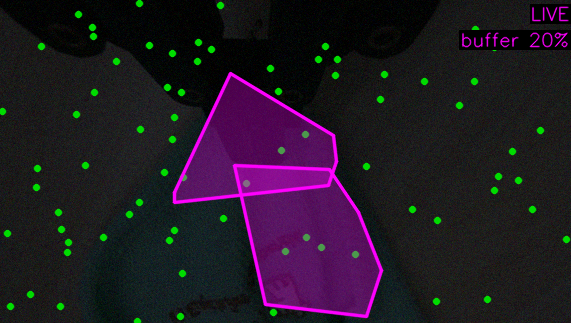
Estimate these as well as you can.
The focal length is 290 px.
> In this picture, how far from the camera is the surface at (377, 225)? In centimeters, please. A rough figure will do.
Depth: 12 centimeters.
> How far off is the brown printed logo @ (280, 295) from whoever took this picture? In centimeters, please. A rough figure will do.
It's about 11 centimeters away.
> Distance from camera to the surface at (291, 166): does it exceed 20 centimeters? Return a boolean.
false
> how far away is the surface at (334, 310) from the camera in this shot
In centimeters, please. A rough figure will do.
It's 12 centimeters away.
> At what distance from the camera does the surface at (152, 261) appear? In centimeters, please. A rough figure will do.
That's 12 centimeters.
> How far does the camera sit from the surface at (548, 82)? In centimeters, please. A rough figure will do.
10 centimeters.
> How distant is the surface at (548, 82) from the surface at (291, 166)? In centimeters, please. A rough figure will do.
About 9 centimeters, straight-line.
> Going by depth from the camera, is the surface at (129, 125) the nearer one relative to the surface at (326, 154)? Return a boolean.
false
